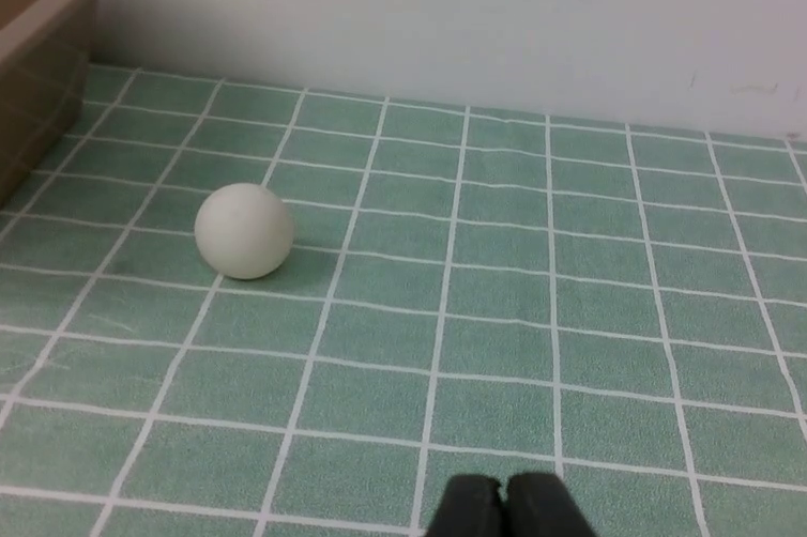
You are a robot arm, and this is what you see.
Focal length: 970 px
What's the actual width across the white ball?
Looks like 0.040m.
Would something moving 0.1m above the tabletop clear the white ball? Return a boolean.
True
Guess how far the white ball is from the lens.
0.397m from the camera.
